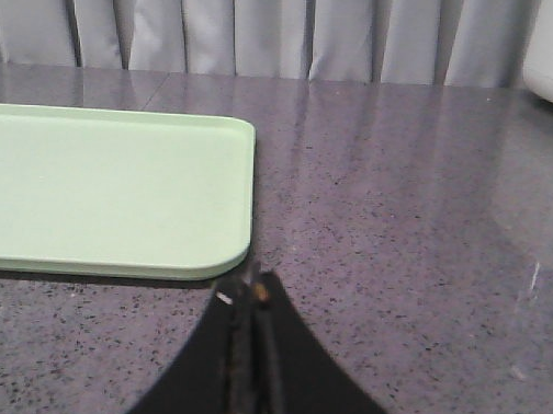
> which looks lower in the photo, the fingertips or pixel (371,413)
Pixel (371,413)
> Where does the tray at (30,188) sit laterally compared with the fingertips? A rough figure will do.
Left by 15cm
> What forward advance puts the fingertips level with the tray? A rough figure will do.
25cm
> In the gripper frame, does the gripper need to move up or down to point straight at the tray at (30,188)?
Down
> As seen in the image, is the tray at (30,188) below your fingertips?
No
